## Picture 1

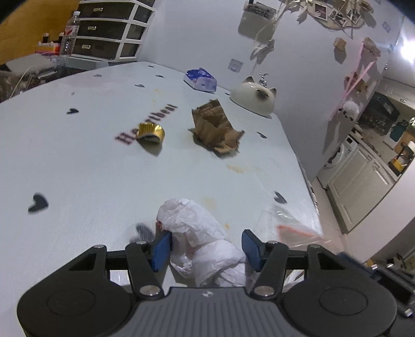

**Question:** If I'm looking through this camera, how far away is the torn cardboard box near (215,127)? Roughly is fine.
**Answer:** 31 cm

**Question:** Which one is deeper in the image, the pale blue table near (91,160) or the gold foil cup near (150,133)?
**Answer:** the gold foil cup

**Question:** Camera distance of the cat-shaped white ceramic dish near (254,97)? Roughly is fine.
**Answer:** 63 cm

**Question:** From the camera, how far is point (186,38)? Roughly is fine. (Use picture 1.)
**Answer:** 70 cm

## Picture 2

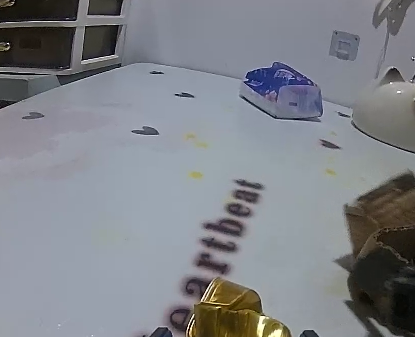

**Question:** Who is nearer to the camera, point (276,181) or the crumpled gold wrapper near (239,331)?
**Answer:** the crumpled gold wrapper near (239,331)

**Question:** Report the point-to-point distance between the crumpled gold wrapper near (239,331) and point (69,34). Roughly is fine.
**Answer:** 65 cm

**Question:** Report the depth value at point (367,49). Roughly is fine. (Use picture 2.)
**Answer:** 71 cm

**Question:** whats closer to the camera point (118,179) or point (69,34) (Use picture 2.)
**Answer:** point (118,179)

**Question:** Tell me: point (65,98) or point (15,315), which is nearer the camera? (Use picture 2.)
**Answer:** point (15,315)

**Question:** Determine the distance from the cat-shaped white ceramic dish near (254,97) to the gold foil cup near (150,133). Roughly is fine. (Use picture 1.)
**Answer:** 52 cm

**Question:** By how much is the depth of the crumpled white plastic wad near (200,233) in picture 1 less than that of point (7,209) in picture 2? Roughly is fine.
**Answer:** 12 cm

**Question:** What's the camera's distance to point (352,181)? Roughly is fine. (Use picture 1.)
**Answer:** 186 cm

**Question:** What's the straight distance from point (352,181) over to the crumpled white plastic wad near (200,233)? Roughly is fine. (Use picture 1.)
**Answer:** 248 cm

